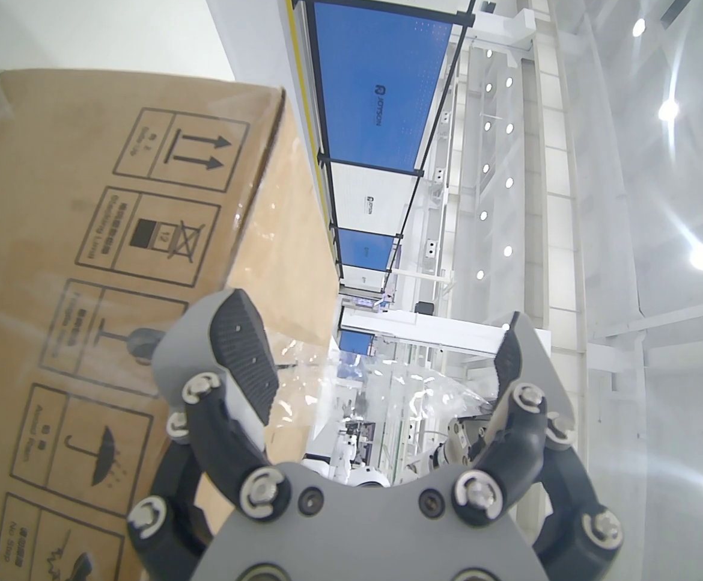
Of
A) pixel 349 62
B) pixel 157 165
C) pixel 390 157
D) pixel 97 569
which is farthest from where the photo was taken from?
pixel 390 157

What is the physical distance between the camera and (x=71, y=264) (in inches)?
4.11

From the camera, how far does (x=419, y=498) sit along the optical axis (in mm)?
59

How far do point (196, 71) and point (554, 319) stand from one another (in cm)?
762.6

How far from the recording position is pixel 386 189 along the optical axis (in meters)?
3.41

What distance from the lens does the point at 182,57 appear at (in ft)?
0.89

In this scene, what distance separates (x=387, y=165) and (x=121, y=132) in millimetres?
3232

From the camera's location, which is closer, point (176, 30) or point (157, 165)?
point (157, 165)

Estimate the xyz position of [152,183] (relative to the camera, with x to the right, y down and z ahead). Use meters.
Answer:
(-0.077, -0.041, 0.113)

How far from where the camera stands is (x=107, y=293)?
10.2 cm

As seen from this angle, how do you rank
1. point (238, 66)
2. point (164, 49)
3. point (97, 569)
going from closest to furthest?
point (97, 569) → point (164, 49) → point (238, 66)

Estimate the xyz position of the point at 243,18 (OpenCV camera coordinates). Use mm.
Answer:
(-526, -1304, 1365)

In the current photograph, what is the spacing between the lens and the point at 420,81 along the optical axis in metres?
2.16

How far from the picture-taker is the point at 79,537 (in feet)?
0.27

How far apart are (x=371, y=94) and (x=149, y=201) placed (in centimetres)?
274.2

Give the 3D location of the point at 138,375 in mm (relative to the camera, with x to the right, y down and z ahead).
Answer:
(-70, 28, 95)

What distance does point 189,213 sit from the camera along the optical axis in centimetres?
11.0

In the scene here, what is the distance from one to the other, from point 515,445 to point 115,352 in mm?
122

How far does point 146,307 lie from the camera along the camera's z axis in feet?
0.33

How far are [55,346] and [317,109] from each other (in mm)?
3013

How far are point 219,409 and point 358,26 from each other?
2.58 m

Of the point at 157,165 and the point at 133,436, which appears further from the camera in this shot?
the point at 157,165

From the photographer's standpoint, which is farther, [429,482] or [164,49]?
[164,49]
